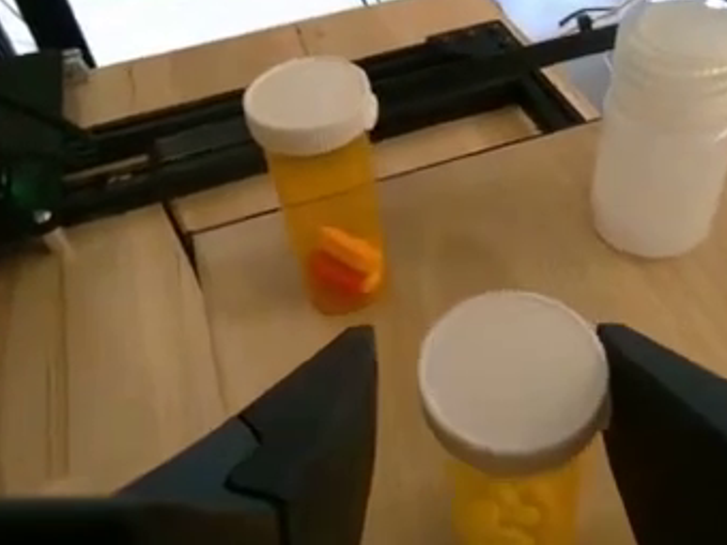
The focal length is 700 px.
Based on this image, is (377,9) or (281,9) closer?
(377,9)

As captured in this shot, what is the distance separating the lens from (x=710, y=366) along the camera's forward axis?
157 mm

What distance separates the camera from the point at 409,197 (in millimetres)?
207

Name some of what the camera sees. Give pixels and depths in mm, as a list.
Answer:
- white bottle (670,120): 152 mm
- white-capped amber bottle (514,437): 88 mm

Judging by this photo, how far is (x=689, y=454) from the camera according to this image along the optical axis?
0.243 feet

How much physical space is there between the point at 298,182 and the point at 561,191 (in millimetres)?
87

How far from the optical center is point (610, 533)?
13.6 cm

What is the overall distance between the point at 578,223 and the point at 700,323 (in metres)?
0.04

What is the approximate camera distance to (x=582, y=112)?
44.0cm

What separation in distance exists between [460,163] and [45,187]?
1.009ft

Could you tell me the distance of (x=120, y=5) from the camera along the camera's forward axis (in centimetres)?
249.7

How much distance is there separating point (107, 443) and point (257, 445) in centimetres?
29.4

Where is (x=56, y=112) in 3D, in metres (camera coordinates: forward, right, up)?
(0.487, -0.208, 0.110)

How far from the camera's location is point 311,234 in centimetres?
16.7

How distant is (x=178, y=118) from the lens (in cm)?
47.8

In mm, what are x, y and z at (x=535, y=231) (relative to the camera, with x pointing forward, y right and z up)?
(192, 49, 11)

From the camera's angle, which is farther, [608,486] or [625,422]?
[608,486]

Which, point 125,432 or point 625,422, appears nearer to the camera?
point 625,422
